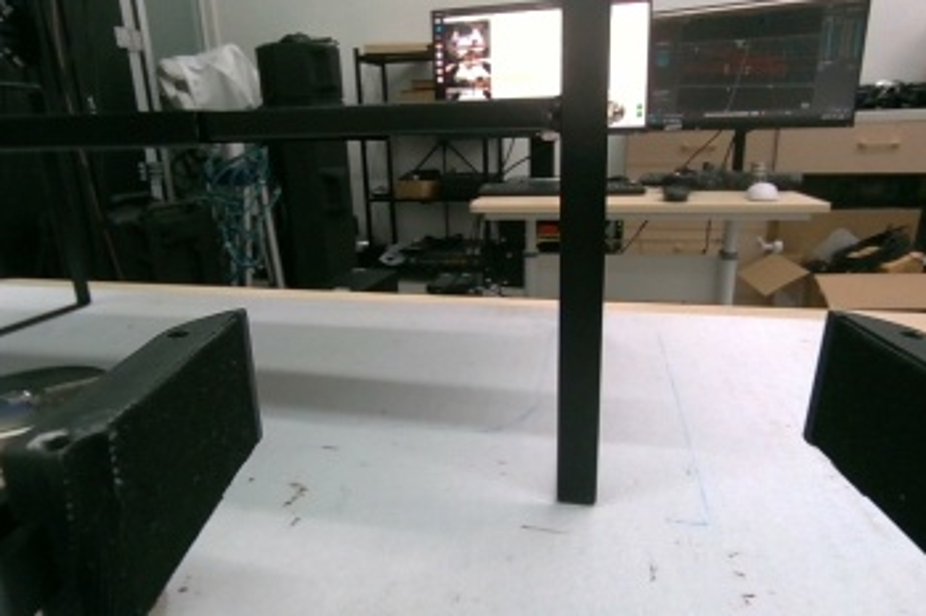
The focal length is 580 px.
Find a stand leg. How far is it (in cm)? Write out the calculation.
Pixel: (582, 245)
Endpoints: (560, 240), (602, 241)
Size in the image = √((602 − 560)² + (241 − 240)²) = 42 px
Real size ≈ 1.4 cm
Depth = focal length × real size ÷ size in the image = 580 × 1.4 ÷ 42 = 19.3 cm
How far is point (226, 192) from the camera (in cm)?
228.1
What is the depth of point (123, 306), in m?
0.494
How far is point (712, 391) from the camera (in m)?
0.314
